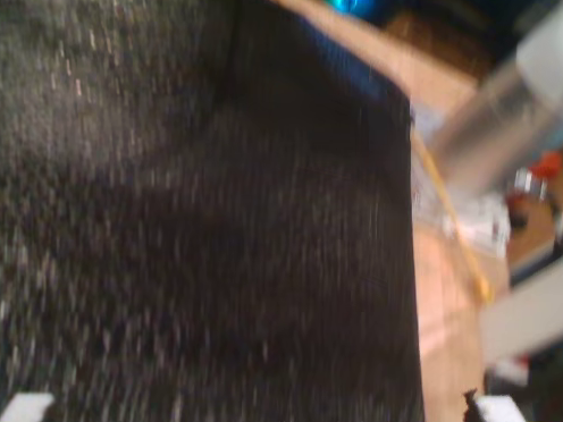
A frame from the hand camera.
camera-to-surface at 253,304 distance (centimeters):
42.2
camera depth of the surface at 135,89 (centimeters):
48.7
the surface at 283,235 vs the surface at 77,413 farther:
surface at 283,235
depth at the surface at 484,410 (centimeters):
11.6
